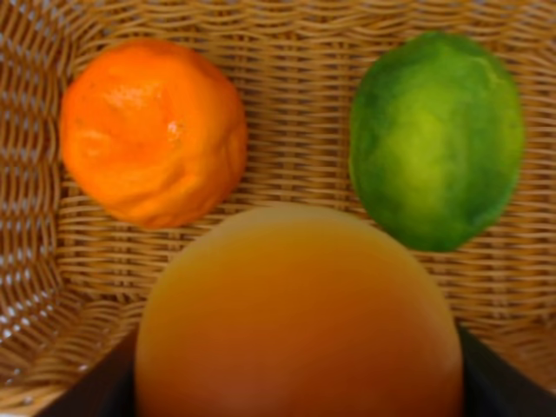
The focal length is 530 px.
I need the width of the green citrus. ~64 mm
